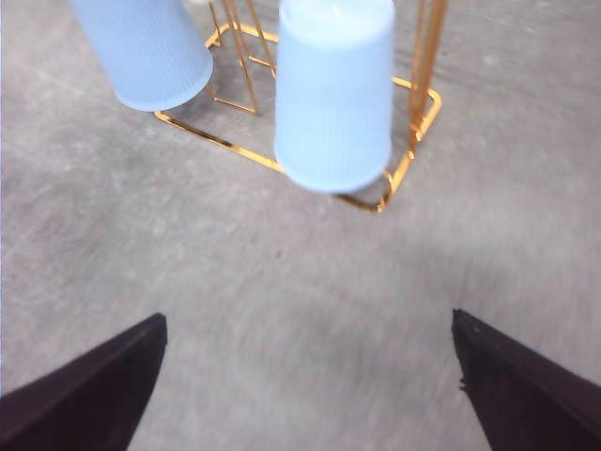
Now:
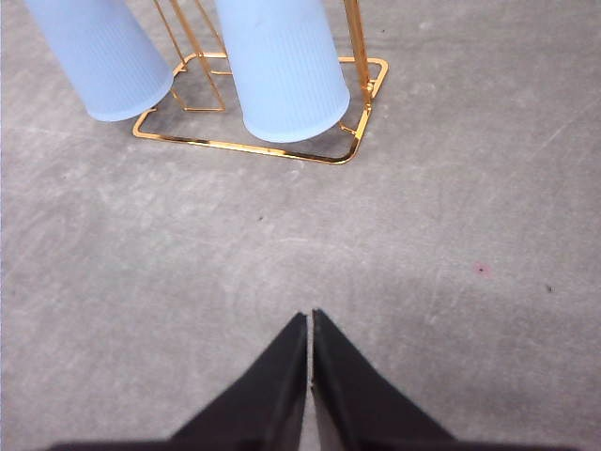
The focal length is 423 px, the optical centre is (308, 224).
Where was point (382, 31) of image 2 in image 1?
[443, 54]
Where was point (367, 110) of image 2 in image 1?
[409, 158]
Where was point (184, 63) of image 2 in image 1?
[219, 34]
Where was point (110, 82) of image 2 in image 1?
[141, 73]
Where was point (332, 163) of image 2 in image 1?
[362, 209]
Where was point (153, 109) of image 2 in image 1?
hidden
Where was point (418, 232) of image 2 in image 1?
[436, 315]
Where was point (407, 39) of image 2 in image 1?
[467, 73]
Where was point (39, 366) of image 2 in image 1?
[37, 368]
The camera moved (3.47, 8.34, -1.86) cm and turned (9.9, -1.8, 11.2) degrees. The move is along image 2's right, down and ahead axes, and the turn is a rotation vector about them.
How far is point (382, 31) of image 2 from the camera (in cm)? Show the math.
In image 1: (443, 54)
Lens distortion: small
Without the rotation = (443, 54) rotated by (-9.9, 1.8, -11.2) degrees = (422, 110)
Shift in y = 110 − 31 = 79 px
Pixels from centre = 110 − 224 = -114 px
Depth = (focal length × move down − pixels from centre × move ahead) ÷ shift = (423 × 8.34 − (-114) × (-1.86)) ÷ 79 = (3527.82 − 212.04) ÷ 79 = 3315.78 ÷ 79 = 42.0 cm
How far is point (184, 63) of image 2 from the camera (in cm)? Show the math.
In image 1: (219, 34)
Lens distortion: small
Without the rotation = (219, 34) rotated by (-9.9, 1.8, -11.2) degrees = (211, 135)
Shift in y = 135 − 63 = 72 px
Pixels from centre = 135 − 224 = -89 px
Depth = (focal length × move down − pixels from centre × move ahead) ÷ shift = (423 × 8.34 − (-89) × (-1.86)) ÷ 72 = (3527.82 − 165.54) ÷ 72 = 3362.28 ÷ 72 = 46.7 cm
